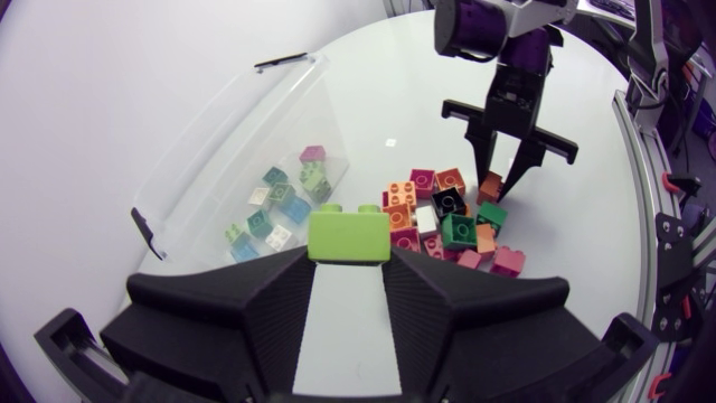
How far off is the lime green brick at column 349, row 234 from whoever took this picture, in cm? 9.1
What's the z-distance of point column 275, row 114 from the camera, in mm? 229
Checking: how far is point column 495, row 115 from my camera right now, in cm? 18.1
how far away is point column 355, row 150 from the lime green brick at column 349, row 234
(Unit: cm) 33.4
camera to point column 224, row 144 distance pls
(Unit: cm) 36.0
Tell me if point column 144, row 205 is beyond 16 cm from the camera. Yep.
